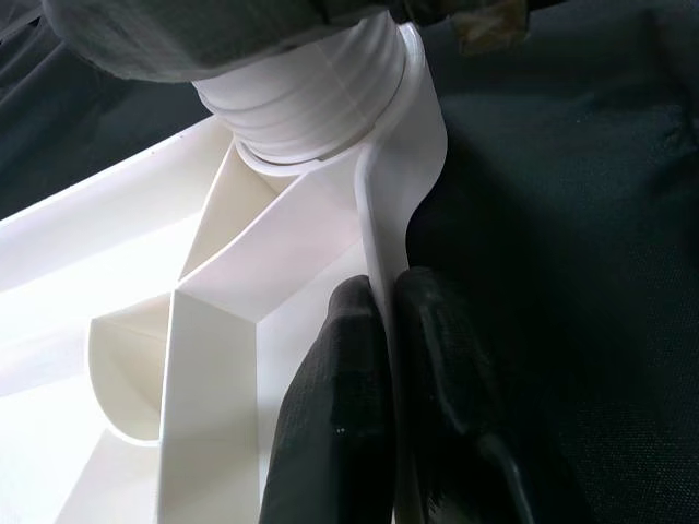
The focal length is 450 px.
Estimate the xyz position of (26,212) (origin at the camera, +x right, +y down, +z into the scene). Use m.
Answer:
(-0.133, -0.019, 0.180)

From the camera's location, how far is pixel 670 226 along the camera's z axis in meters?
0.10

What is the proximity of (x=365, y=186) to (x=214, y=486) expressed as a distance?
0.08 metres

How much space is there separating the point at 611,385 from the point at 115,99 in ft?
0.94

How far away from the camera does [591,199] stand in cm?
11.3

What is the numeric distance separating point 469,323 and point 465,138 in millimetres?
85

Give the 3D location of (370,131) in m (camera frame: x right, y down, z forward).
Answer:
(0.004, -0.029, 0.101)

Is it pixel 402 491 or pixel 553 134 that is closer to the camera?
pixel 402 491

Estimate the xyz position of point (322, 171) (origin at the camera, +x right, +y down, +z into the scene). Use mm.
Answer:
(-7, -21, 107)

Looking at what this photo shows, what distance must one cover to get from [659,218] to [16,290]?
0.27m

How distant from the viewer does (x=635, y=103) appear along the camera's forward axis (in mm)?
120

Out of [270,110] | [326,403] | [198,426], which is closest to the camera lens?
[326,403]

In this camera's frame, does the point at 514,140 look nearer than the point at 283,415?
No

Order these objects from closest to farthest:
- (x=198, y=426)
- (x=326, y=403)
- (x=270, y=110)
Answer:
1. (x=326, y=403)
2. (x=270, y=110)
3. (x=198, y=426)

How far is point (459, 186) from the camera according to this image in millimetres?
132

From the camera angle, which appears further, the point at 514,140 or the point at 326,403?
the point at 514,140

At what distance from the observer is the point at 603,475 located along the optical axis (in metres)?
0.09

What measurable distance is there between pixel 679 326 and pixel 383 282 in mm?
64

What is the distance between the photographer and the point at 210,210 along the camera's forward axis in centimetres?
14.6

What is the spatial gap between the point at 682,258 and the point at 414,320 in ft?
0.23

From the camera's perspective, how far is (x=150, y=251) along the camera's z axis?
195 millimetres

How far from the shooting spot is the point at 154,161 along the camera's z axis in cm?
16.3

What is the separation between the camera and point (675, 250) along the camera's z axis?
10.1 centimetres
